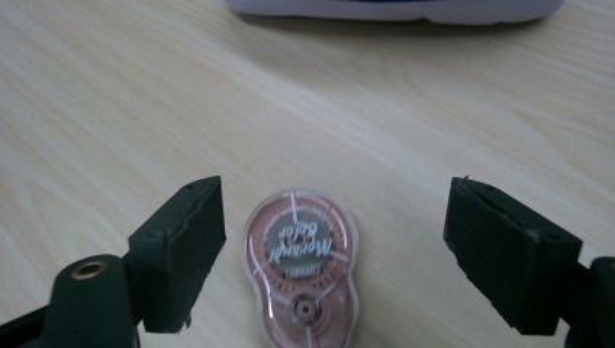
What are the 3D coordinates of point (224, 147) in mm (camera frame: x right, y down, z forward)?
(-47, -16, 181)

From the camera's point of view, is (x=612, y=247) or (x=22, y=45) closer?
(x=612, y=247)

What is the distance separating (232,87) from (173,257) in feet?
0.498

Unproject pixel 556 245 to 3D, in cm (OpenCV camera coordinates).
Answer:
(5.1, 1.5, 6.4)

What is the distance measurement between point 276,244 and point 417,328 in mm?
70

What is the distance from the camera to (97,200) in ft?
0.565

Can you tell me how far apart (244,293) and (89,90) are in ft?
0.569

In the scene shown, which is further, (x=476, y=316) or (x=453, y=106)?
(x=453, y=106)

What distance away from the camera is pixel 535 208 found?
0.151 metres

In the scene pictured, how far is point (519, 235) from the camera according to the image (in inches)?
2.70

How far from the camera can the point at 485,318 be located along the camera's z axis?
0.435 feet

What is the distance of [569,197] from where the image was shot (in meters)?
0.152

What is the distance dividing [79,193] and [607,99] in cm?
29.8

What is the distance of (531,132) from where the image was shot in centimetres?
16.8

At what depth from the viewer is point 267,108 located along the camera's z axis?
19.0 centimetres

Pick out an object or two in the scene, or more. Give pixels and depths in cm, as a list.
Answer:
- correction tape dispenser (303, 270): 13.6 cm

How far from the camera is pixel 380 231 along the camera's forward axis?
0.500 feet

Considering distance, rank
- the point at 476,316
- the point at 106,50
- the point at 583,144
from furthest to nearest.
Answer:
the point at 106,50
the point at 583,144
the point at 476,316
